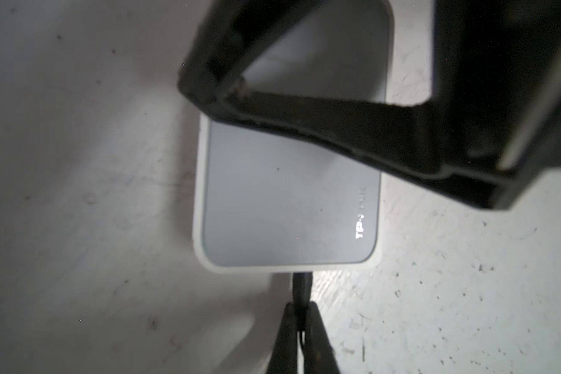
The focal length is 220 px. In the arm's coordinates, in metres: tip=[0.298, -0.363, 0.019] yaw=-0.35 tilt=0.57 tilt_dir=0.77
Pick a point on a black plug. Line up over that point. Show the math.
Black plug: pixel (301, 286)
Spot straight below the gripper: (294, 307)
Gap right in the picture ~ 0.000 m
Gap up in the picture ~ 0.011 m
Picture right, in the arm's axes = (cos(yaw), sin(yaw)) = (cos(-0.35), sin(-0.35)) = (0.939, -0.343)
Picture up, in the arm's axes = (-sin(yaw), cos(yaw)) = (0.343, 0.939)
Move = gap right * picture right + gap up * picture up = 0.000 * (0.939, -0.343) + 0.011 * (0.343, 0.939) = (0.004, 0.010) m
Target = tip + move = (0.298, -0.363) + (0.004, 0.010) = (0.302, -0.353) m
Distance to move = sqrt(0.004**2 + 0.010**2) = 0.011 m
Already lined up (within 0.02 m)? 0.011 < 0.02, so yes
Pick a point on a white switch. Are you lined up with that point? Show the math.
White switch: pixel (286, 199)
Spot straight below the gripper: (294, 307)
Gap right in the picture ~ -0.008 m
Gap up in the picture ~ 0.046 m
Picture right, in the arm's axes = (cos(yaw), sin(yaw)) = (cos(-0.35), sin(-0.35)) = (0.939, -0.343)
Picture up, in the arm's axes = (-sin(yaw), cos(yaw)) = (0.343, 0.939)
Move = gap right * picture right + gap up * picture up = -0.008 * (0.939, -0.343) + 0.046 * (0.343, 0.939) = (0.008, 0.046) m
Target = tip + move = (0.298, -0.363) + (0.008, 0.046) = (0.306, -0.317) m
Distance to move = sqrt(0.008**2 + 0.046**2) = 0.047 m
Lined up (within 0.02 m)? 0.047 >= 0.02, so no
